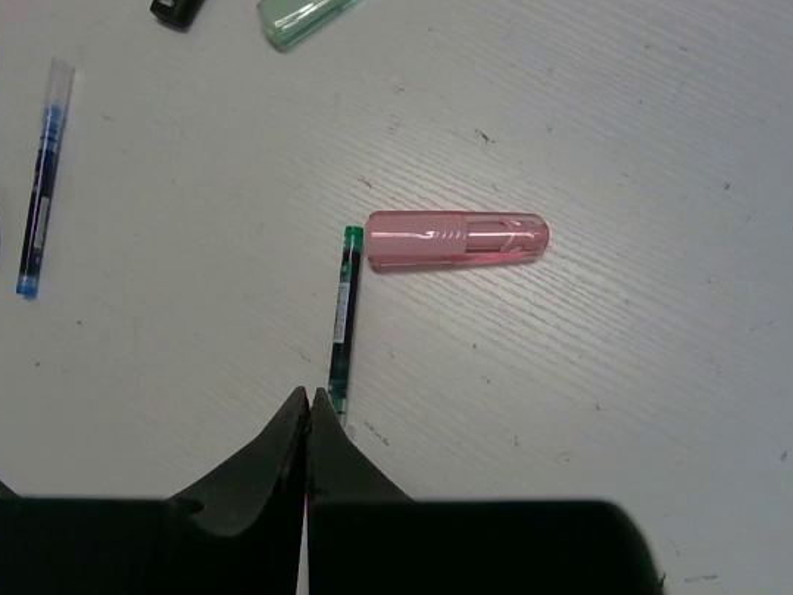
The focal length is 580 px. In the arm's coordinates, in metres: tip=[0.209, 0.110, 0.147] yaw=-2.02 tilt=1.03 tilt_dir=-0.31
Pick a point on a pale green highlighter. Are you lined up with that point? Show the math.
Pale green highlighter: at (309, 0)
Spot straight below the gripper: (385, 407)
Error right in the picture ≈ -0.037 m
Error up in the picture ≈ 0.213 m
Picture right, in the arm's axes = (cos(yaw), sin(yaw)) = (cos(-2.02), sin(-2.02)) = (-0.434, -0.901)
Picture up, in the arm's axes = (-sin(yaw), cos(yaw)) = (0.901, -0.434)
Move = error right × picture right + error up × picture up = -0.037 × (-0.434, -0.901) + 0.213 × (0.901, -0.434) = (0.208, -0.059) m
Target = tip + move = (0.209, 0.110) + (0.208, -0.059) = (0.417, 0.051) m
Distance to move = √(0.208² + (-0.059)²) = 0.216 m
Lined up (within 0.02 m)? 0.216 ≥ 0.02, so no
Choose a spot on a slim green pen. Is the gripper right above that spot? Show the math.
Slim green pen: at (339, 379)
Spot straight below the gripper: (385, 407)
Error right in the picture ≈ -0.022 m
Error up in the picture ≈ 0.014 m
Picture right, in the arm's axes = (cos(yaw), sin(yaw)) = (cos(-2.02), sin(-2.02)) = (-0.434, -0.901)
Picture up, in the arm's axes = (-sin(yaw), cos(yaw)) = (0.901, -0.434)
Move = error right × picture right + error up × picture up = -0.022 × (-0.434, -0.901) + 0.014 × (0.901, -0.434) = (0.022, 0.014) m
Target = tip + move = (0.209, 0.110) + (0.022, 0.014) = (0.231, 0.124) m
Distance to move = √(0.022² + 0.014²) = 0.026 m
Lined up (within 0.02 m)? 0.026 ≥ 0.02, so no
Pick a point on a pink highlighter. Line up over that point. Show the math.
Pink highlighter: at (403, 239)
Spot straight below the gripper: (385, 407)
Error right in the picture ≈ 0.011 m
Error up in the picture ≈ 0.079 m
Picture right, in the arm's axes = (cos(yaw), sin(yaw)) = (cos(-2.02), sin(-2.02)) = (-0.434, -0.901)
Picture up, in the arm's axes = (-sin(yaw), cos(yaw)) = (0.901, -0.434)
Move = error right × picture right + error up × picture up = 0.011 × (-0.434, -0.901) + 0.079 × (0.901, -0.434) = (0.066, -0.044) m
Target = tip + move = (0.209, 0.110) + (0.066, -0.044) = (0.275, 0.066) m
Distance to move = √(0.066² + (-0.044)²) = 0.079 m
Lined up to begin with (within 0.02 m)? 0.079 ≥ 0.02, so no
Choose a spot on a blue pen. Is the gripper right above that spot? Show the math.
Blue pen: at (61, 71)
Spot straight below the gripper: (385, 407)
Error right in the picture ≈ -0.195 m
Error up in the picture ≈ 0.200 m
Picture right, in the arm's axes = (cos(yaw), sin(yaw)) = (cos(-2.02), sin(-2.02)) = (-0.434, -0.901)
Picture up, in the arm's axes = (-sin(yaw), cos(yaw)) = (0.901, -0.434)
Move = error right × picture right + error up × picture up = -0.195 × (-0.434, -0.901) + 0.200 × (0.901, -0.434) = (0.265, 0.089) m
Target = tip + move = (0.209, 0.110) + (0.265, 0.089) = (0.474, 0.199) m
Distance to move = √(0.265² + 0.089²) = 0.280 m
Lined up (within 0.02 m)? 0.280 ≥ 0.02, so no
